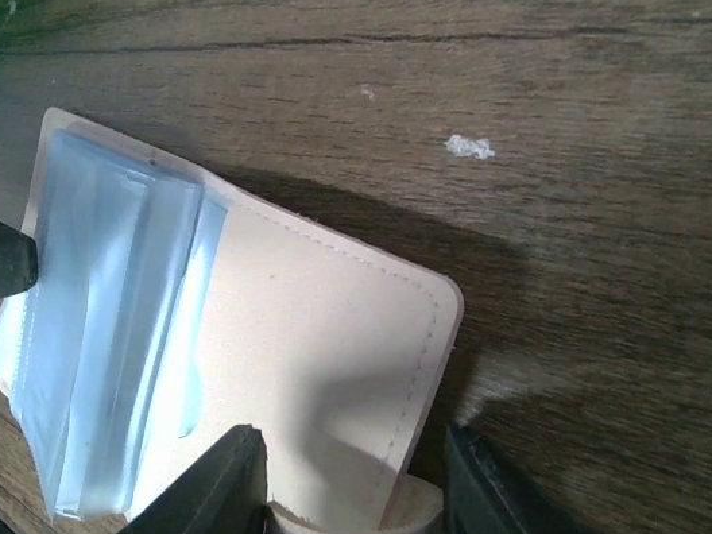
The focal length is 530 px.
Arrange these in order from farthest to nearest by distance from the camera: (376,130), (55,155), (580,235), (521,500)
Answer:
(55,155) → (376,130) → (580,235) → (521,500)

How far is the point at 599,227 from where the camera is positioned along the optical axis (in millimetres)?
85

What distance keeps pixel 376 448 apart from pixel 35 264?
0.12 meters

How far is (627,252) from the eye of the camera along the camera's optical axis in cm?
8.3

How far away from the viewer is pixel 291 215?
10.4cm

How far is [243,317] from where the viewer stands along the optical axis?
11.2 centimetres

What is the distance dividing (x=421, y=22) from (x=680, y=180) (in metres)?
0.05

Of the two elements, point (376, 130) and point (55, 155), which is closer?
point (376, 130)

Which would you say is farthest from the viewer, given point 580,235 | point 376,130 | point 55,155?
point 55,155

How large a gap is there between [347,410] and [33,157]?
0.16m

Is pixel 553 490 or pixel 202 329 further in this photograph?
pixel 202 329

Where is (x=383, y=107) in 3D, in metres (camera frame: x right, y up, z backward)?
(0.006, 0.032, -0.106)

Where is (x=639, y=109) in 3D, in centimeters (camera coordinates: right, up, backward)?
(4.4, 2.4, -8.1)

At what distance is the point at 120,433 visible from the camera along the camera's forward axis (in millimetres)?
133

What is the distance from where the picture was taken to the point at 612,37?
3.27 inches

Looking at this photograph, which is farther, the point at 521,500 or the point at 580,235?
the point at 580,235

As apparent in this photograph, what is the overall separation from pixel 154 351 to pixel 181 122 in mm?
61

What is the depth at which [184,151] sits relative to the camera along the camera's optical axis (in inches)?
5.49

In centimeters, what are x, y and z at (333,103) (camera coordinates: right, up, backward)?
(-0.5, 3.5, -11.3)

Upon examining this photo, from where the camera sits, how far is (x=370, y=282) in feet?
0.30

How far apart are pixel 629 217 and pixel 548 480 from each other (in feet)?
0.15

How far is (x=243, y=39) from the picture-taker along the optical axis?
0.416ft

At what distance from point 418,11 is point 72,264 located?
108 millimetres
